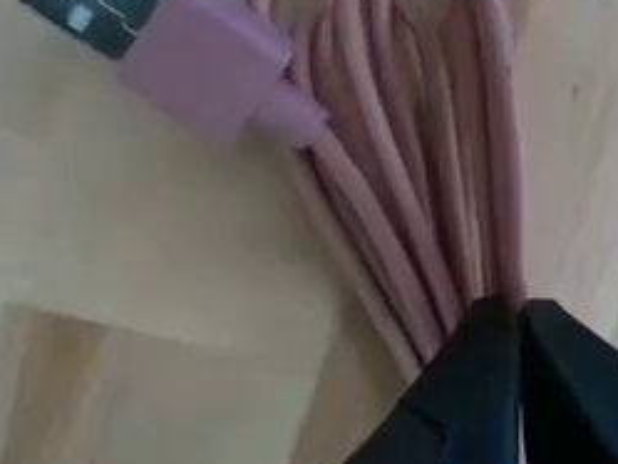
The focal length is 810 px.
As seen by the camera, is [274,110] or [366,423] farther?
[366,423]

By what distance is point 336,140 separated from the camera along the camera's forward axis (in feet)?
0.36

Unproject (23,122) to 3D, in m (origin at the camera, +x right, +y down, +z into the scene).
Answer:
(-0.037, -0.014, 0.112)

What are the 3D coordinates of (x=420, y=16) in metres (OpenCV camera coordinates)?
(0.016, -0.030, 0.110)

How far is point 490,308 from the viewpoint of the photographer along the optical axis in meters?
0.10

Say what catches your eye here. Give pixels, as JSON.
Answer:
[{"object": "pink coiled USB cable", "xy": [383, 117]}]

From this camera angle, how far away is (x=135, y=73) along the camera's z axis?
0.342 feet

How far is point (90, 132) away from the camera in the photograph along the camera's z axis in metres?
0.11

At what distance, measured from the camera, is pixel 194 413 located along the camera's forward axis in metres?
0.13

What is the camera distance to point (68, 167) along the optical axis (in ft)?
0.37

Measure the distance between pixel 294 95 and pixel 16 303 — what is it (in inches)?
1.90

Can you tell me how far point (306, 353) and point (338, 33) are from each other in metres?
0.05

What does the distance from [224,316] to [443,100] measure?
0.147 ft

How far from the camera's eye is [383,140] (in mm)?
109

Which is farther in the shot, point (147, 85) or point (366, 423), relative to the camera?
point (366, 423)

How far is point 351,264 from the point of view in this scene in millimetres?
116
